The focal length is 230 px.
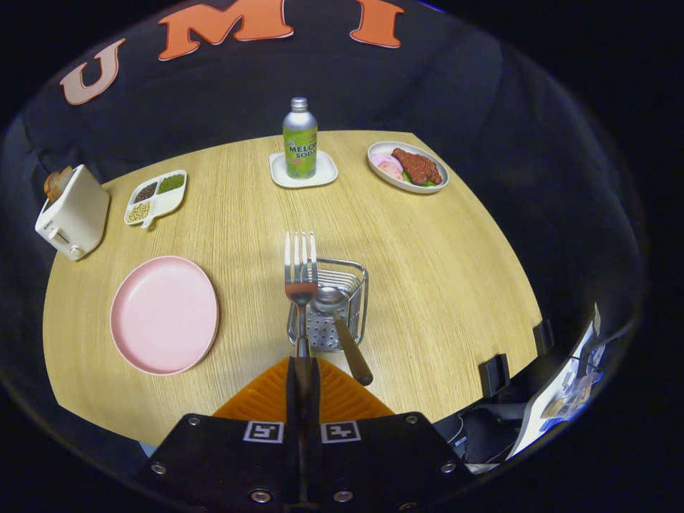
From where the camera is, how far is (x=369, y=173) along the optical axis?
48.5 centimetres

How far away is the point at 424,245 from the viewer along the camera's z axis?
1.286 ft

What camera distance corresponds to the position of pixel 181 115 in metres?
0.451

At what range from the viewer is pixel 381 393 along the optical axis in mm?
257

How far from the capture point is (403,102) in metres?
0.588

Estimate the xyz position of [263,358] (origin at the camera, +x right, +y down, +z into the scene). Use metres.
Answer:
(-0.099, 0.153, 0.266)

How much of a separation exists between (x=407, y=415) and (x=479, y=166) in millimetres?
1014

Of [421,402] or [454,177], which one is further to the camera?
[454,177]

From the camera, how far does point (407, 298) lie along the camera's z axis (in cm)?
33.5

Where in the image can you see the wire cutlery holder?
(341,303)

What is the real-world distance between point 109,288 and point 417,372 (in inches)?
22.05

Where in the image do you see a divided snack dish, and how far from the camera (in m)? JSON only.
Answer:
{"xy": [157, 196], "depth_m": 0.383}

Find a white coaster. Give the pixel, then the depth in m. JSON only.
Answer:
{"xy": [326, 172], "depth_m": 0.467}

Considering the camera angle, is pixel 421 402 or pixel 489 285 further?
pixel 489 285

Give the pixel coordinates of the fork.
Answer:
(301, 273)

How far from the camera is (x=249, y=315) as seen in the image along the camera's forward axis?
295 mm

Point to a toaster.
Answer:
(72, 211)

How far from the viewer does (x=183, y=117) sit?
0.463 metres

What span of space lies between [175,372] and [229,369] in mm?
77

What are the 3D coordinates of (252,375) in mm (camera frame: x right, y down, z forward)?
(-111, 179, 252)

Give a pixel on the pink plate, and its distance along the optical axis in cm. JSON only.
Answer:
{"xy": [164, 313], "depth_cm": 26.8}

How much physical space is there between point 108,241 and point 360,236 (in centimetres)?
55.1

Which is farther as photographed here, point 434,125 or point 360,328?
point 434,125
